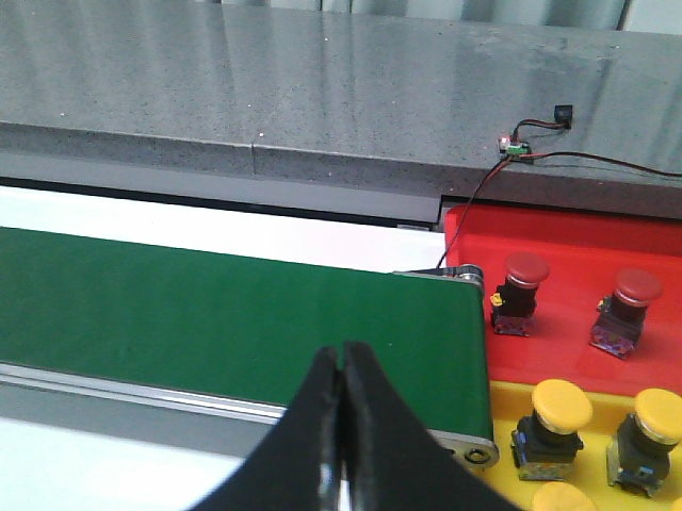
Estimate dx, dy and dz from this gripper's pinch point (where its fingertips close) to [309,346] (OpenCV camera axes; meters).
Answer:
(-0.024, 0.045, 0.272)

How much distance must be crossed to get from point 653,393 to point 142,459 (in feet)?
1.188

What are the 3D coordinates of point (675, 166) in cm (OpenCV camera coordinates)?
(36.6, -8.3, 57.4)

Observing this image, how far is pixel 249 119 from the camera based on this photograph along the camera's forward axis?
0.648 m

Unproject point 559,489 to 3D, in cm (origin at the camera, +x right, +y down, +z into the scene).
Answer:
(12.6, 13.9, 30.0)

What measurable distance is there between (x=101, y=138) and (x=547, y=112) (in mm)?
554

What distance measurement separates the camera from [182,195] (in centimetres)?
66.4

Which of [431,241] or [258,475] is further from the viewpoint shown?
[431,241]

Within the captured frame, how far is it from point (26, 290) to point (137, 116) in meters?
0.288

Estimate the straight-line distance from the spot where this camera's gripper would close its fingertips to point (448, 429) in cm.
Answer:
24.6

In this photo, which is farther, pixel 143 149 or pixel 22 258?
pixel 143 149

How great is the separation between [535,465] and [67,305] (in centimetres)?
37.1

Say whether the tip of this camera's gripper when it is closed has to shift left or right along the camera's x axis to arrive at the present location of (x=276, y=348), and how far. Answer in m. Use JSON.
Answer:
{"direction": "left", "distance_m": 0.048}

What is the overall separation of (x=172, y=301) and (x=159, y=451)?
11.3 centimetres

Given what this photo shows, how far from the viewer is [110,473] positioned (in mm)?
382

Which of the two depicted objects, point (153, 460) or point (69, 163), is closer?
point (153, 460)

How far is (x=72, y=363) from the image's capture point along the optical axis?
372 millimetres

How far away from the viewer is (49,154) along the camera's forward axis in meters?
0.650

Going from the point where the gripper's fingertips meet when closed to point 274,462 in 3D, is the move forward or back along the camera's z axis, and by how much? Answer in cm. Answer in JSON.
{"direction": "back", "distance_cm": 4.6}

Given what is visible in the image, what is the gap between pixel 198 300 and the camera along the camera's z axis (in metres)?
0.424

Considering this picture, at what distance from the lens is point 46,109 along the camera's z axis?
25.93 inches

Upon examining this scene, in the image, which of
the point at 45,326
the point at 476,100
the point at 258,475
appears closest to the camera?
the point at 258,475

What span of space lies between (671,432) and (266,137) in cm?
47.0

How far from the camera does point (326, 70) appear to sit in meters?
0.790

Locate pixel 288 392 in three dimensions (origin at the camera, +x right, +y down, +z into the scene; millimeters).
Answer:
(-33, 101, 357)

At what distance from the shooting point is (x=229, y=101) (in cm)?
68.7

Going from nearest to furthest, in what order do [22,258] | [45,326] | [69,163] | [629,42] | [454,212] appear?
[45,326] < [22,258] < [454,212] < [69,163] < [629,42]
